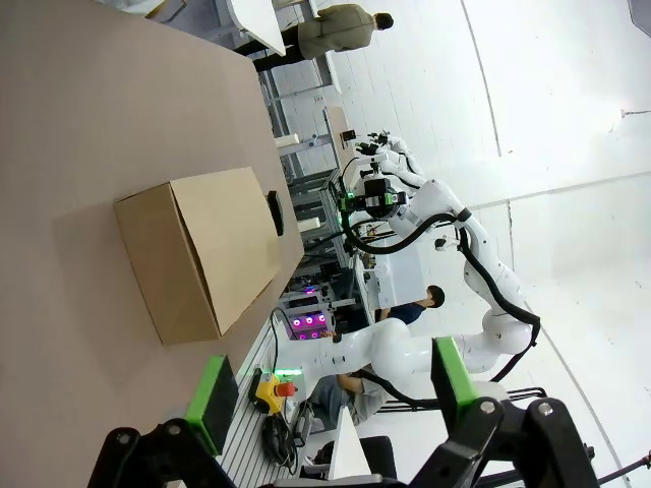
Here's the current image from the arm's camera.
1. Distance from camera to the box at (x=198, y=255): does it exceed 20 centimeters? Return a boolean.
true
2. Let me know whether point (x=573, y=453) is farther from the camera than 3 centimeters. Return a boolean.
true
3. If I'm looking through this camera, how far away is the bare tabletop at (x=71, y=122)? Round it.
around 30 centimeters
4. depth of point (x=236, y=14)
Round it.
around 85 centimeters
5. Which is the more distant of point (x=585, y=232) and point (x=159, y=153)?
point (x=585, y=232)
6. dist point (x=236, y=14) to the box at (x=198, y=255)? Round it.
around 81 centimeters
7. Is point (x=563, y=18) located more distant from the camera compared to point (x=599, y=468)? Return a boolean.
true
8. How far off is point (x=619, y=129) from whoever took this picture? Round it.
around 342 centimeters
